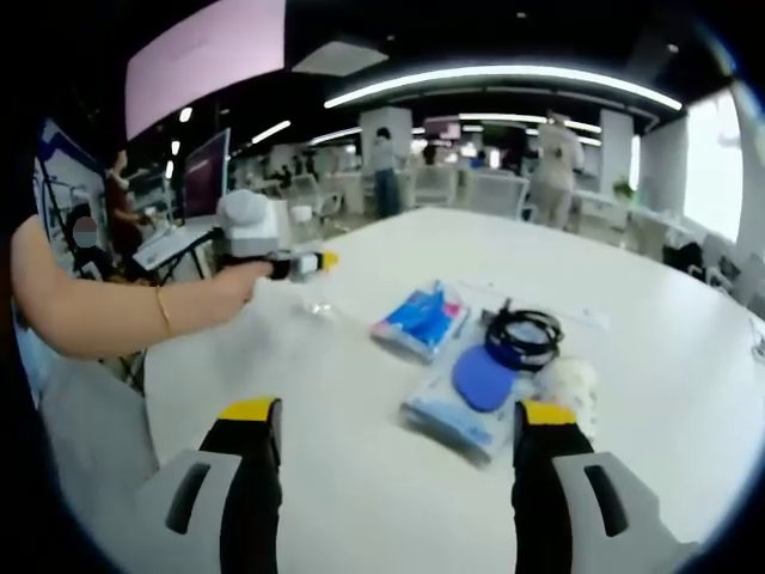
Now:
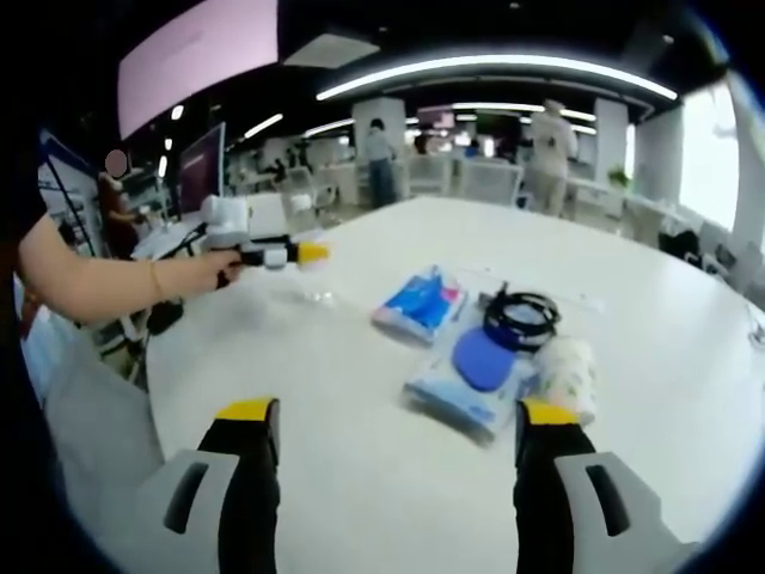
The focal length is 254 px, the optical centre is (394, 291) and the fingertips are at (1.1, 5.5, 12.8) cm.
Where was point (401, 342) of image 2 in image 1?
[399, 359]
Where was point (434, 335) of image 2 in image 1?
[434, 352]
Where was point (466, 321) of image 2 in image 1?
[467, 338]
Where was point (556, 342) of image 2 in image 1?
[558, 363]
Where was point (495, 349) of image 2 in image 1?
[496, 368]
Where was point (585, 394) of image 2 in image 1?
[585, 416]
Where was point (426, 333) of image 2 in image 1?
[425, 350]
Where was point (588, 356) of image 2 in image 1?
[590, 379]
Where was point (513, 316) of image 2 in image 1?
[515, 334]
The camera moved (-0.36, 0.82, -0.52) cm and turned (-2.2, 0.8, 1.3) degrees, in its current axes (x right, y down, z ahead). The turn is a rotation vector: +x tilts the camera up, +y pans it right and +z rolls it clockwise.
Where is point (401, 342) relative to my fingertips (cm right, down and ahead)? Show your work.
Same point in image 1: (399, 359)
Lens distortion: small
Without the rotation = (399, 359) rotated by (2.2, -0.8, -1.3) degrees = (397, 349)
Disparity in y = 349 − 342 = 7 px, too small to triangulate
Depth by eye ≈ 32.2 cm
Right of the camera ≈ 0.8 cm
Down from the camera ≈ 6.6 cm
Offset = (right, down, depth) − fingertips = (0.8, 6.6, 32.2) − (1.1, 5.5, 12.8) = (-0.3, 1.1, 19.4) cm
Between the fingers? no
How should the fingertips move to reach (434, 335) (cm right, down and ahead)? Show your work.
Same point in image 1: (434, 352)
Lens distortion: small
Without the rotation = (434, 352) rotated by (2.2, -0.8, -1.3) degrees = (431, 341)
Disparity in y = 341 − 335 = 6 px, too small to triangulate
Depth by eye ≈ 31.1 cm
Right of the camera ≈ 5.0 cm
Down from the camera ≈ 5.5 cm
Offset = (right, down, depth) − fingertips = (5.0, 5.5, 31.1) − (1.1, 5.5, 12.8) = (3.9, 0.0, 18.3) cm
Between the fingers? no
